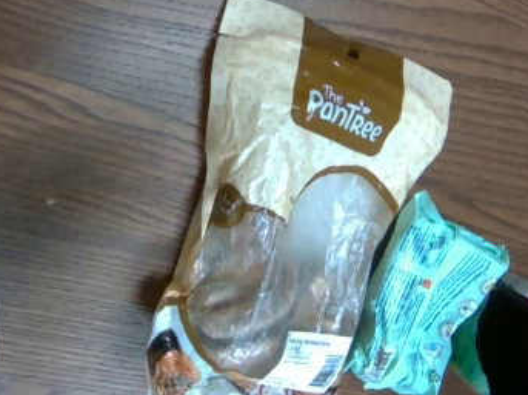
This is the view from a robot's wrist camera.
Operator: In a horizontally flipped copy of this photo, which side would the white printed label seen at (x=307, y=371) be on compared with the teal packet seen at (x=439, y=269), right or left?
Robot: right
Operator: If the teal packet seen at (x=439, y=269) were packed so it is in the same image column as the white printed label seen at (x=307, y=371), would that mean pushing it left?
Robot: yes
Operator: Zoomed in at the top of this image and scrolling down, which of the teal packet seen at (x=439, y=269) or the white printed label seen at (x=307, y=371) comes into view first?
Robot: the teal packet
